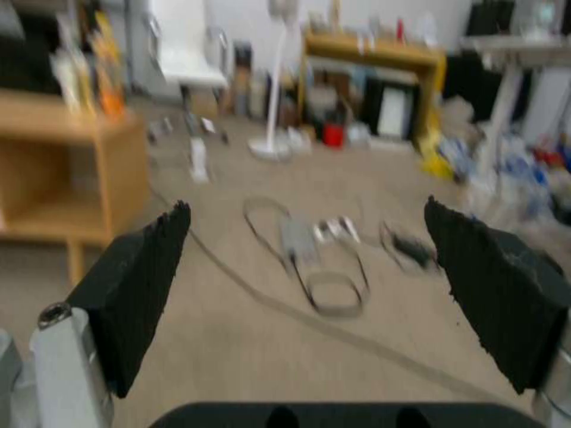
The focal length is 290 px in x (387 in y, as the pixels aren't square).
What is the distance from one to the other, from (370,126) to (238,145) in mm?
1410

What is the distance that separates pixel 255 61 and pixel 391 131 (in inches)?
72.79

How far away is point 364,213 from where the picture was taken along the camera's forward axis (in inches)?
64.58

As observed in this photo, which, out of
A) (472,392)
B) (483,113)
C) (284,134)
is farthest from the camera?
(483,113)

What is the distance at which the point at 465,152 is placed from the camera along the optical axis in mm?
2525

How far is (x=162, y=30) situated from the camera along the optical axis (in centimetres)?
225.1

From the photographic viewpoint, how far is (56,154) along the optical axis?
1.002 m

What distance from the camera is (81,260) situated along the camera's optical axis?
0.928 meters

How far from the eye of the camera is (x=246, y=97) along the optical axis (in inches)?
127.55

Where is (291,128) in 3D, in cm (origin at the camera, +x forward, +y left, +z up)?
(279.0, -4.5, 61.4)

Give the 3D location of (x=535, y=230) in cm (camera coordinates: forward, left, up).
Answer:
(180.1, -154.8, -8.1)

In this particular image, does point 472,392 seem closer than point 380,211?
Yes

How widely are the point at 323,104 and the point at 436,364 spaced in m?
2.363

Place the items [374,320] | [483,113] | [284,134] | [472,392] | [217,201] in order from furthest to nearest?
[483,113], [284,134], [217,201], [374,320], [472,392]

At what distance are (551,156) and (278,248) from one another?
2.538 metres

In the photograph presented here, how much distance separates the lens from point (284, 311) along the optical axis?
3.135 feet

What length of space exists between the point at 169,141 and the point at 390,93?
6.894 feet

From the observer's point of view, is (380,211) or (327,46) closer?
(380,211)

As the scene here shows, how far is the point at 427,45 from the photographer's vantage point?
9.594ft

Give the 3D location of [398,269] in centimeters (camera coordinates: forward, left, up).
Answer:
(121.0, -46.4, -17.7)

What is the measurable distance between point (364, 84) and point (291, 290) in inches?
105.72

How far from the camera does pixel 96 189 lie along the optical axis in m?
1.097

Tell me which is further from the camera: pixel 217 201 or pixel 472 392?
pixel 217 201
